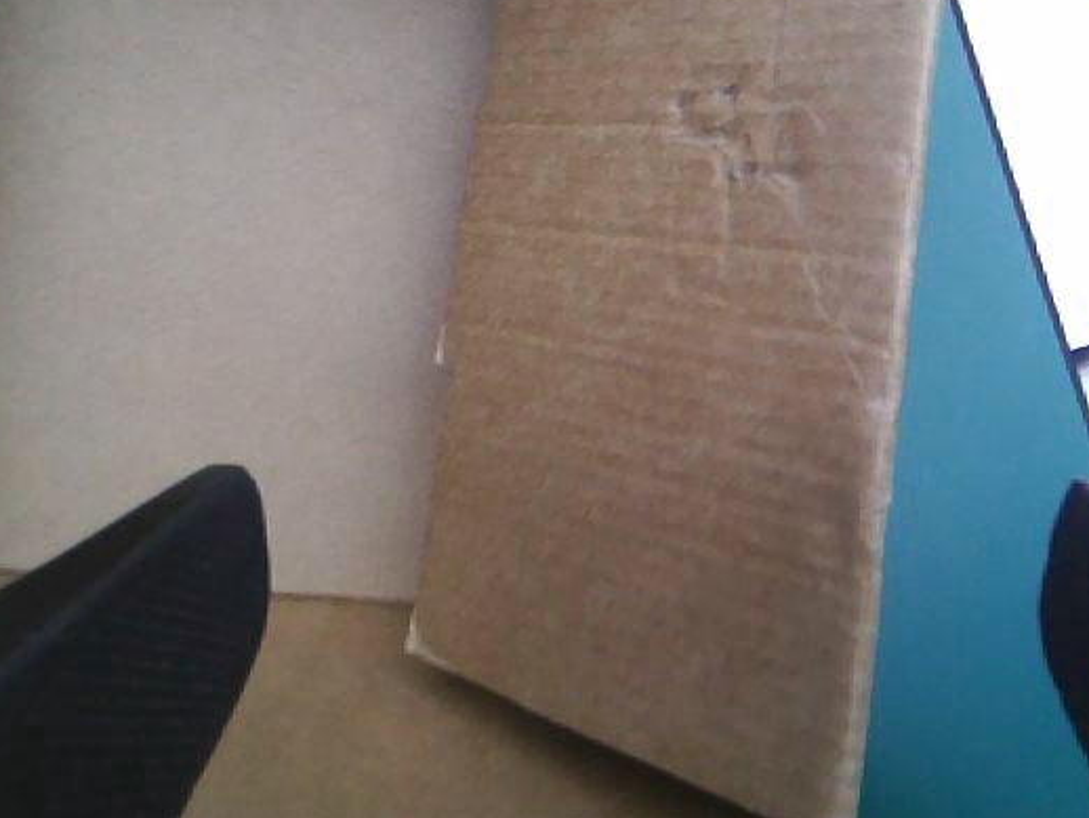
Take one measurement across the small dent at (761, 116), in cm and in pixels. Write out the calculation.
True size ~ 1.6 cm
Endpoints: (719, 154), (785, 95)
Size in pixels = sqrt((785 - 719)**2 + (154 - 95)**2) = 89 px
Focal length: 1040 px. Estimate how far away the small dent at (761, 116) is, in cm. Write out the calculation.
Depth = focal length * true size / size in pixels = 1040 * 1.6 / 89 = 18.7 cm
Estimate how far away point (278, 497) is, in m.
0.26
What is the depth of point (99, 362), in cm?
25.3
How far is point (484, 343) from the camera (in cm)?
22.0
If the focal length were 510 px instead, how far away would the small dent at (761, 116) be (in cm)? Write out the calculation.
Depth = focal length * true size / size in pixels = 510 * 1.6 / 89 = 9.2 cm
